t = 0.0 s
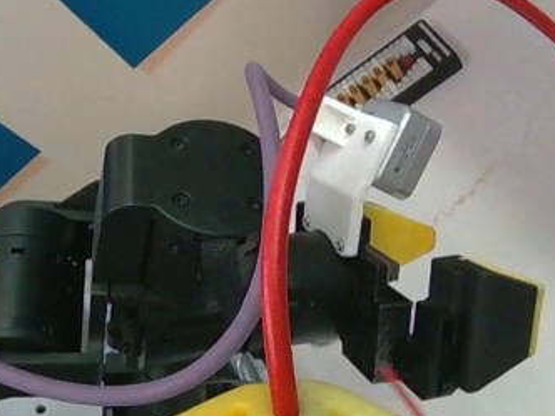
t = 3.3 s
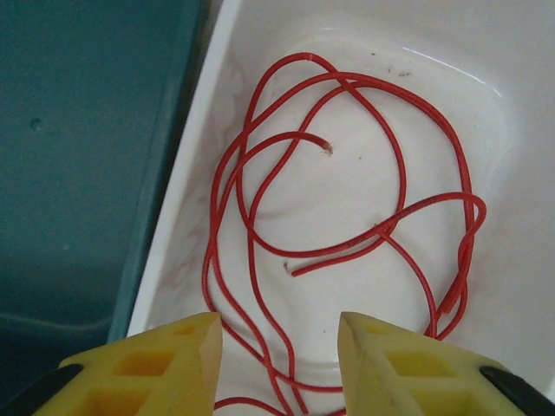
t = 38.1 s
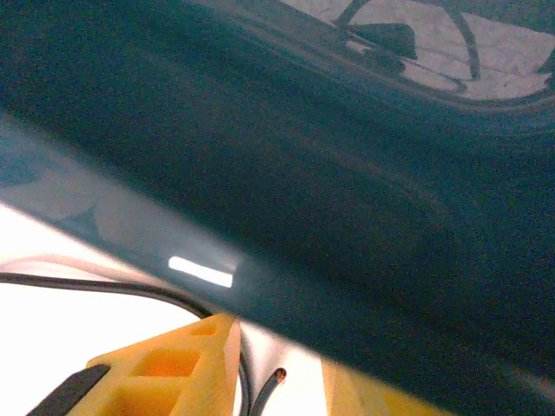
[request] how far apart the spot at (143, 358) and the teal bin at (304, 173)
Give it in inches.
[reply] 2.1 inches.
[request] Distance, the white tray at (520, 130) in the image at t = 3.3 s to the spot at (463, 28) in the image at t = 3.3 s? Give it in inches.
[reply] 2.4 inches.
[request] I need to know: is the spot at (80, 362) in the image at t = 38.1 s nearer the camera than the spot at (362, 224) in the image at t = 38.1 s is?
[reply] No.
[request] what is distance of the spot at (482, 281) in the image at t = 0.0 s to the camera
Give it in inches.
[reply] 10.8 inches.
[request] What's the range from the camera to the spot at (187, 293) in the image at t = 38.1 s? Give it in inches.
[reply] 3.9 inches.
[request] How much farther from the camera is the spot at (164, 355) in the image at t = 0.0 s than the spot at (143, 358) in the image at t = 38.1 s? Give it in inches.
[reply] 8.3 inches.
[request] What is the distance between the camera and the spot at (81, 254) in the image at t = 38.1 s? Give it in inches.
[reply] 4.0 inches.
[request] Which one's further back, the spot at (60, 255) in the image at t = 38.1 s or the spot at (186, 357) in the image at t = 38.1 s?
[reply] The spot at (60, 255) in the image at t = 38.1 s.
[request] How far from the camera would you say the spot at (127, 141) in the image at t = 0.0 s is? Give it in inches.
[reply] 9.6 inches.
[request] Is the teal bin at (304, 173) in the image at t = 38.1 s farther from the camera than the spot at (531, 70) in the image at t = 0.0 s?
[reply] No.
